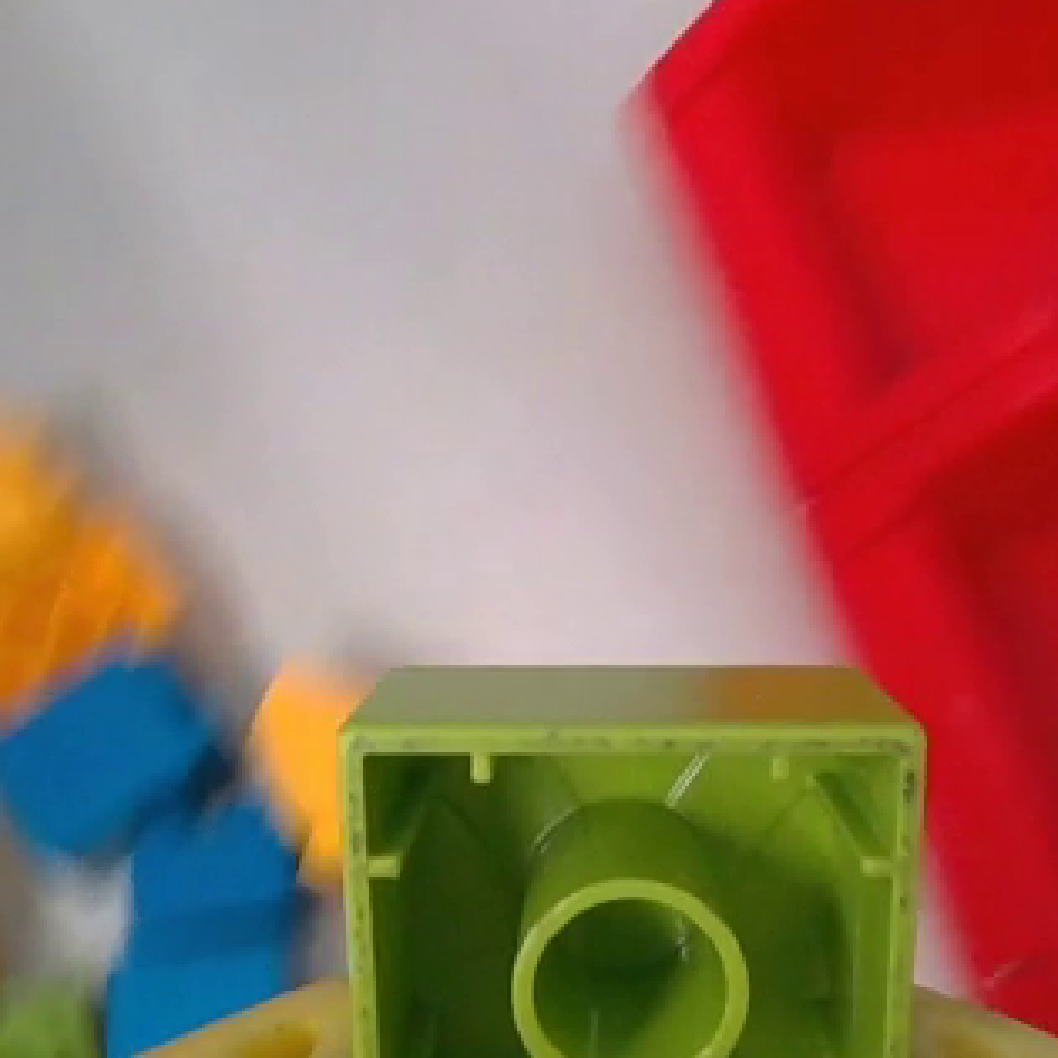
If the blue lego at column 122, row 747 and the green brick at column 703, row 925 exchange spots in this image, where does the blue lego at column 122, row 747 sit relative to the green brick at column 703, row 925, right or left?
Right
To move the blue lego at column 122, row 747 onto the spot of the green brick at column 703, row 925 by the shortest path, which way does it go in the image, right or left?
Right
